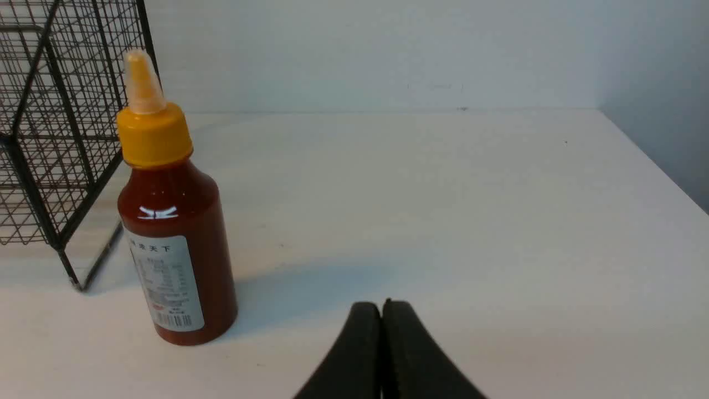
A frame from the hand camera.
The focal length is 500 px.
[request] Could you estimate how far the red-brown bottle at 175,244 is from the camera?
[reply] The red-brown bottle at 175,244 sits about 26 centimeters away.
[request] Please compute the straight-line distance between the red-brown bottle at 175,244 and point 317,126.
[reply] My estimate is 33 centimeters.
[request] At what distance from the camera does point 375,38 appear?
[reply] It's 55 centimeters away.
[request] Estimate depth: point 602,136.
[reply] Its depth is about 56 centimeters.
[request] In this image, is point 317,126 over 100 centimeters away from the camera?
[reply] no
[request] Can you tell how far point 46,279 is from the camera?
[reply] Maybe 35 centimeters.
